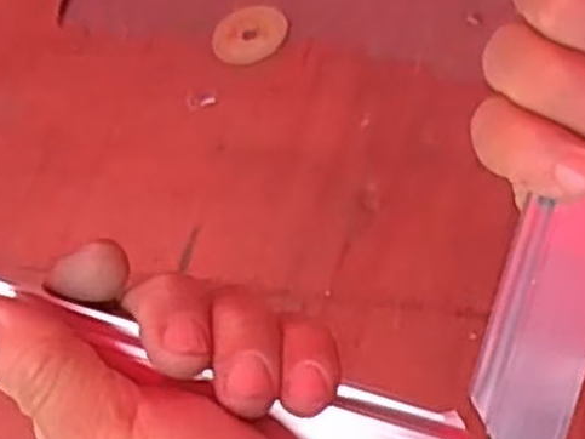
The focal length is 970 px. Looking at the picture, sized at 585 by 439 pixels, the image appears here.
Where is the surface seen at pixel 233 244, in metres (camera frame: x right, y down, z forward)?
(-0.054, 0.023, 0.887)

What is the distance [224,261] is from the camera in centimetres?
88.2

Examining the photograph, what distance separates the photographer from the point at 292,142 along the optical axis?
2.990 feet

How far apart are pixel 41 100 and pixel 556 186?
863 mm

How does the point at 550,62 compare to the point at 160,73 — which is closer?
the point at 550,62

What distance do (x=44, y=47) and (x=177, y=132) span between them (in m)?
0.217

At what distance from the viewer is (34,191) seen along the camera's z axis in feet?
3.192

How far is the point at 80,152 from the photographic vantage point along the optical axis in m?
0.988

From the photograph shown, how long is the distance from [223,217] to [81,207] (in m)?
0.146

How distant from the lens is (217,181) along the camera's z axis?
36.61 inches

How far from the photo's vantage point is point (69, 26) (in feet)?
3.566

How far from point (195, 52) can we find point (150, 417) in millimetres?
816

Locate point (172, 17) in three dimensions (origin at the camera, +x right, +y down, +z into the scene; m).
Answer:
(-0.127, -0.215, 1.055)

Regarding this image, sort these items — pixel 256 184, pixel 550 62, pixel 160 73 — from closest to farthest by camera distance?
pixel 550 62, pixel 256 184, pixel 160 73

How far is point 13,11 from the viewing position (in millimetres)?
1125

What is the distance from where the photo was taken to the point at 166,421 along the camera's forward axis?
0.232 meters

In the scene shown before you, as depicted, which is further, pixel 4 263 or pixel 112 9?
pixel 112 9

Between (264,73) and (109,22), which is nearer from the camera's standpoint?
(264,73)

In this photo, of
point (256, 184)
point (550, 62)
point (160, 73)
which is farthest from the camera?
point (160, 73)

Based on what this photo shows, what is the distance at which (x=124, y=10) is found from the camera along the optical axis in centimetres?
107.6

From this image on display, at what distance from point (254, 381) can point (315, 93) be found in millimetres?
703

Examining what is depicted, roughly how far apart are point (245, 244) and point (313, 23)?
25.3 cm

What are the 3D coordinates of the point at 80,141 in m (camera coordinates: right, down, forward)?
(-0.212, -0.078, 0.994)
